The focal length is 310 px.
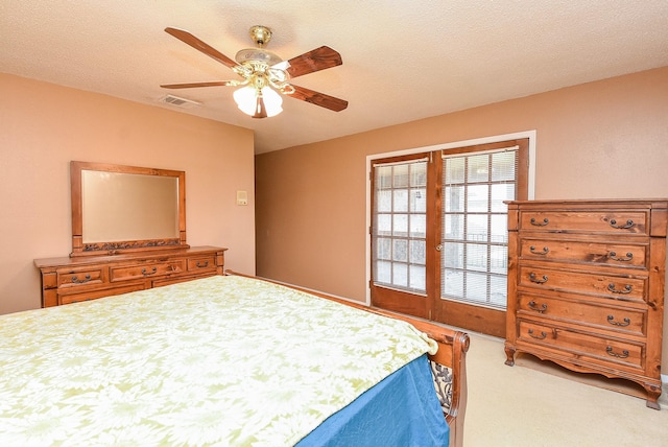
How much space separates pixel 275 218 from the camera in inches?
227

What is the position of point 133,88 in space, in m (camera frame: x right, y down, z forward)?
(-1.90, -1.28, 2.95)

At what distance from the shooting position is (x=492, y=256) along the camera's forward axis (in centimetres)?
331

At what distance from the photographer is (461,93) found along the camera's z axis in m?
3.02

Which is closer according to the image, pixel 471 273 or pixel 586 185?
pixel 586 185

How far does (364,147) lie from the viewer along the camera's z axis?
437cm

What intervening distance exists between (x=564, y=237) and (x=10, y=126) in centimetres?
468

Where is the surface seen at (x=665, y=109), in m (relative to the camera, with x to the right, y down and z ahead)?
(2.60, -0.90, 2.45)

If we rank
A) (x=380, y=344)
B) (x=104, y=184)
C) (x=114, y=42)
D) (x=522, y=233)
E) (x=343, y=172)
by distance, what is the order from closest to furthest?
(x=380, y=344) < (x=114, y=42) < (x=522, y=233) < (x=104, y=184) < (x=343, y=172)

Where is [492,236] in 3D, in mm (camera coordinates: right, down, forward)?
(1674, 138, 3309)

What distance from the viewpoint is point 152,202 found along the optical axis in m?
3.47

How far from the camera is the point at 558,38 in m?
2.07

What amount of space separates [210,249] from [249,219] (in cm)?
89

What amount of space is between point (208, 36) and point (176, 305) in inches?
68.5

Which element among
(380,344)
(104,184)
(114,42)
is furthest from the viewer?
(104,184)

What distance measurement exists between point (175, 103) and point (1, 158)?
1.51m

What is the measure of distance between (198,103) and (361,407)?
3.38 m

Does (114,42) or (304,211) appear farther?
(304,211)

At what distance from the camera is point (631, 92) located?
8.43 ft

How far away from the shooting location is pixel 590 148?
2756 mm

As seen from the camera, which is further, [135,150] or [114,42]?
[135,150]

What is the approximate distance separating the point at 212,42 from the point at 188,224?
2.21 metres

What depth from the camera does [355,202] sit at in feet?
14.8
